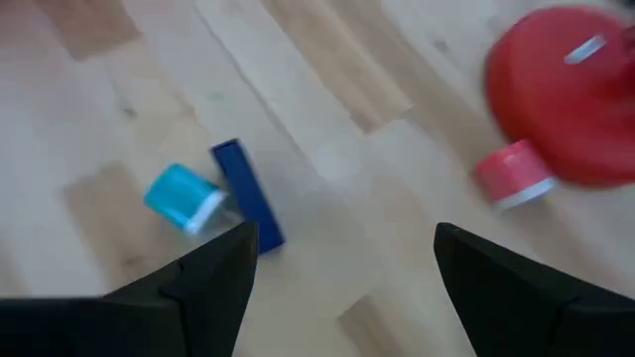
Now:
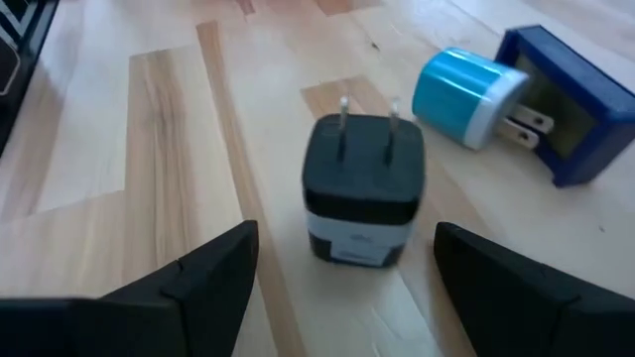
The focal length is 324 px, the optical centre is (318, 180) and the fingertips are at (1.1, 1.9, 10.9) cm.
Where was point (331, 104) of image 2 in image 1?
[90, 204]
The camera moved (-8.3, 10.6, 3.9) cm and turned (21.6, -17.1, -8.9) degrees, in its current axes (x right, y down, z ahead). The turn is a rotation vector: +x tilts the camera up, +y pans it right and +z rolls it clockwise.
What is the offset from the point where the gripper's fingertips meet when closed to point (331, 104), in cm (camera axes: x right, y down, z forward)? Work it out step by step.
Same point in image 1: (90, 204)
Lens distortion: small
With the camera's turn undone = (90, 204) rotated by (-21.6, 17.1, 8.9) degrees = (192, 295)
Disparity in y = 295 - 104 = 191 px
Pixels from centre = 295 - 180 = 115 px
Depth = (focal length × move down - pixels from centre × move ahead) / disparity = (324 × 10.6 - 115 × 3.9) / 191 = (3434.4 - 448.5) / 191 = 2985.9 / 191 = 15.6 cm
Right of the camera = (x - centre x) × depth / focal length = (331 - 318) × 15.6 / 324 = 0.6 cm
Down from the camera = (y - centre y) × depth / focal length = (104 - 180) × 15.6 / 324 = -3.7 cm
From the fingertips = (right, down, depth) - fingertips = (0.6, -3.7, 15.6) - (1.1, 1.9, 10.9) = (-0.5, -5.6, 4.7) cm
Between the fingers? no
